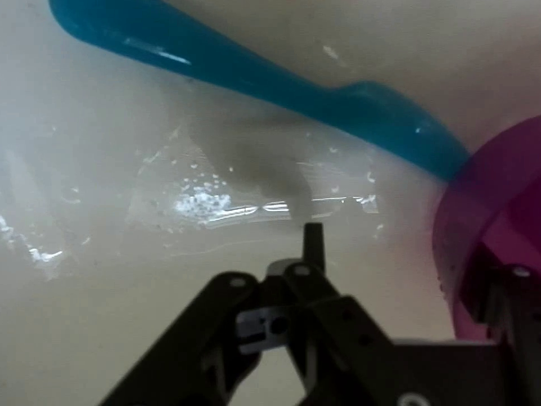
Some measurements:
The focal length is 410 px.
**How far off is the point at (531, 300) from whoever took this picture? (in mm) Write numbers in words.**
ninety-seven millimetres

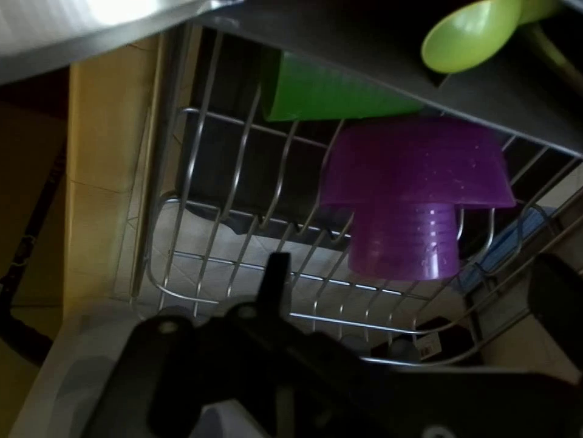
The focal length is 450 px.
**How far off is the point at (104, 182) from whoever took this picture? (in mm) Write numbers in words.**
four hundred twenty millimetres

